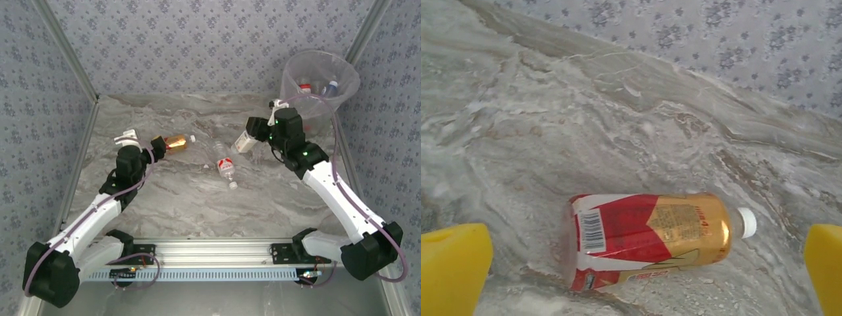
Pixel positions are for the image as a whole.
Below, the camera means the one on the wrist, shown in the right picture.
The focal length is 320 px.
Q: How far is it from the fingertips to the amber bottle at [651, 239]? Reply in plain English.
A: From the end effector fingertips to the amber bottle at [651, 239] it is 0.158 meters.
